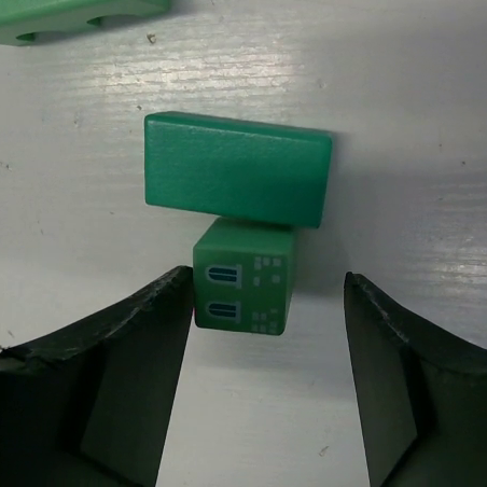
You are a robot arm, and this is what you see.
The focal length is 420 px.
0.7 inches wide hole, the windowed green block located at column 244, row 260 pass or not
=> No
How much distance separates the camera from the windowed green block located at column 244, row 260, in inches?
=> 5.0 inches
